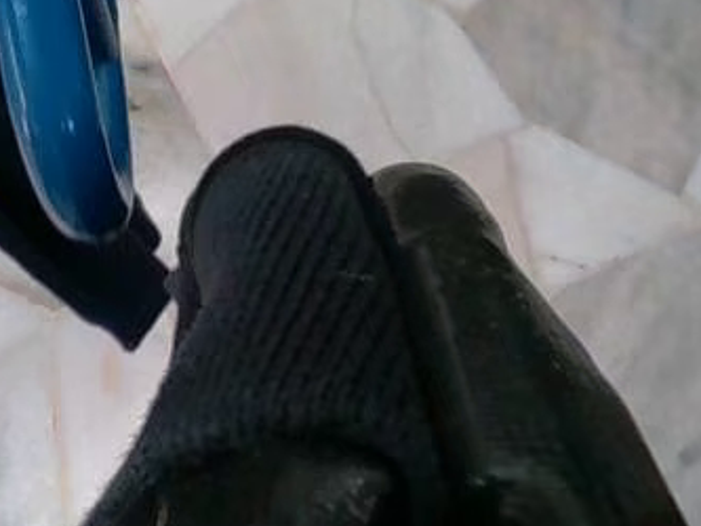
Prompt: How far does the point at (512, 32) lie from the point of view of this shot? Tell me briefly.
Response: I'd estimate 92.2 cm.

Prompt: Please report the distance between the lens and the point at (483, 148). Tell me briefly.
Response: Around 86.8 cm.

Prompt: Estimate the camera's range to the point at (255, 9). Tell me briefly.
Response: It's 93.1 cm away.

Prompt: distance camera the point at (224, 64)
Tell me briefly.
Response: That's 90.1 cm.

Prompt: Between the point at (255, 9) and the point at (198, 19), what's the distance? Tell me briefly.
Response: I get 6.4 cm.

Prompt: What's the depth to the point at (518, 97)? Tell me briefly.
Response: I'd estimate 89.1 cm.

